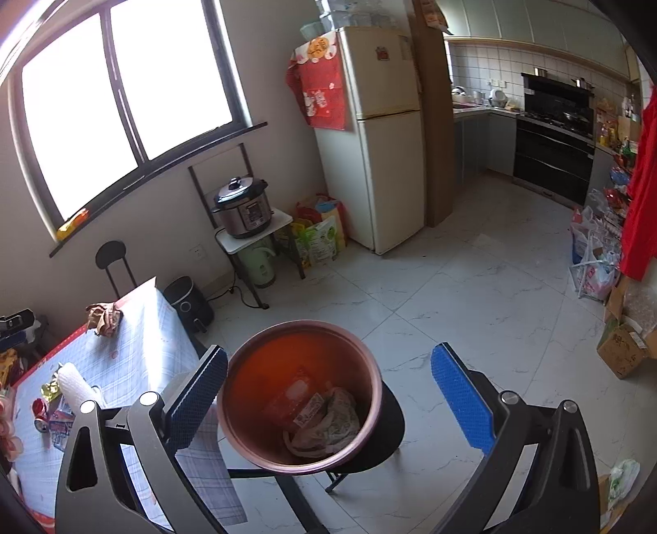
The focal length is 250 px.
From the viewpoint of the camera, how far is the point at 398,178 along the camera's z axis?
1373mm

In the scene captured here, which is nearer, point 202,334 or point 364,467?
point 364,467

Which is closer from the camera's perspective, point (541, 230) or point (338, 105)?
point (338, 105)

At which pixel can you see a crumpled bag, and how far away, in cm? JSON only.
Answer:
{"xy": [329, 423], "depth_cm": 45.3}

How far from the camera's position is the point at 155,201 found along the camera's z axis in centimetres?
117.1

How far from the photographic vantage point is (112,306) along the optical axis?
1.584ft

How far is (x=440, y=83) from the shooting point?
3.767 ft

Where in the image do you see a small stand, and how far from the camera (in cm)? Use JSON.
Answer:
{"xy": [236, 245], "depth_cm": 125.1}

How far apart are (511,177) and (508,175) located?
1.47 inches

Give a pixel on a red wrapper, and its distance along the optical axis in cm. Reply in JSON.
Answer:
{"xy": [292, 399], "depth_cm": 48.1}

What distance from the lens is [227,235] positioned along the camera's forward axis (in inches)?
53.04

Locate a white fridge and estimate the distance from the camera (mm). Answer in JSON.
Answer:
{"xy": [382, 136], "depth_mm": 1159}

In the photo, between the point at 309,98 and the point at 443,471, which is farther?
the point at 309,98

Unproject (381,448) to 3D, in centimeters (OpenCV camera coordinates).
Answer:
(12.3, 39.6, 46.1)

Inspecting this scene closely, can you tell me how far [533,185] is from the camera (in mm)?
1899

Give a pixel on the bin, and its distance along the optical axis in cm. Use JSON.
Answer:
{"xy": [279, 362], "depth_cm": 45.9}

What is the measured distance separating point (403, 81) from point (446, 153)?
63.3 cm

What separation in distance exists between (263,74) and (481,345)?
6.362 ft

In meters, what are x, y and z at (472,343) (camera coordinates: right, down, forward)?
(0.697, 0.337, 1.035)

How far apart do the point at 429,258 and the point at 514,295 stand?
603 mm

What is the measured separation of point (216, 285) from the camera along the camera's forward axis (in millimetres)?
1647

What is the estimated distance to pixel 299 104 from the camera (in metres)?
1.327
